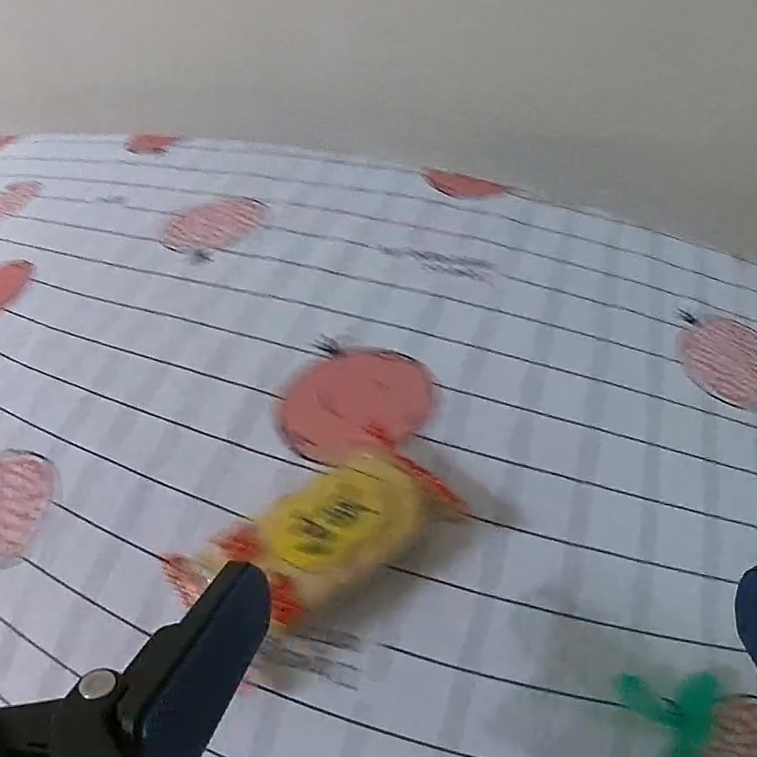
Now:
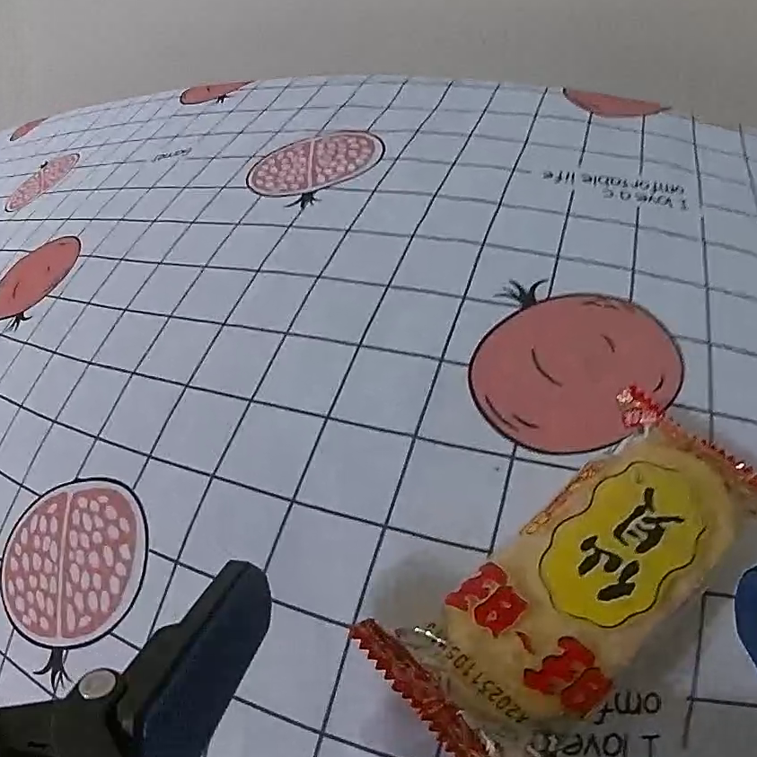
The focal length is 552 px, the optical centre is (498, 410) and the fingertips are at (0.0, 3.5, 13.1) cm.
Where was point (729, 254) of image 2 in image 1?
[514, 321]
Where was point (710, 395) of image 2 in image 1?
[449, 432]
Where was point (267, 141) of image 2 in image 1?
[184, 200]
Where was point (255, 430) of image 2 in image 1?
[130, 428]
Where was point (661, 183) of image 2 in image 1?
[476, 259]
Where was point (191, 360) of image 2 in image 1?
[98, 374]
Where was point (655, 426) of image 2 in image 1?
[385, 449]
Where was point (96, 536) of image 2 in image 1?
[21, 491]
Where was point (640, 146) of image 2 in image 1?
[473, 225]
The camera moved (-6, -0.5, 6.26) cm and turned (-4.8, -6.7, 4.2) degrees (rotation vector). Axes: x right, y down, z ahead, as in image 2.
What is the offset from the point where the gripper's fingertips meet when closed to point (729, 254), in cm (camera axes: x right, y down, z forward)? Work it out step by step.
Match in image 1: (514, 321)
Lens distortion: too large to triangulate
Depth: about 20.7 cm
Right of the camera: about 9.5 cm
Down from the camera: about -6.4 cm
Offset = (right, down, depth) - fingertips = (9.5, -6.4, 20.7) - (0.0, 3.5, 13.1) = (9.5, -9.9, 7.6) cm
If I closed now, would that point be between the fingertips? no
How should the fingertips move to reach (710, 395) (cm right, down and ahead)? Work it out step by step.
Match in image 1: (449, 432)
Lens distortion: small
Corrected for the turn = (449, 432) rotated by (4.8, 6.7, -4.2) degrees = (514, 387)
Parallax in x = 514 - 710 = -196 px
Pixels from centre = 514 - 498 = 16 px
Depth = (focal length * move right - pixels from centre * move ahead) / parallax = (552 * (-6) - 16 * 6.26) / (-196) = (-3312 - 100.16) / (-196) = -3412.16 / (-196) = 17.4 cm
Right of the camera: about 7.1 cm
Down from the camera: about -0.5 cm
Offset = (right, down, depth) - fingertips = (7.1, -0.5, 17.4) - (0.0, 3.5, 13.1) = (7.1, -4.0, 4.3) cm
If I closed now, would that point be between the fingertips? no
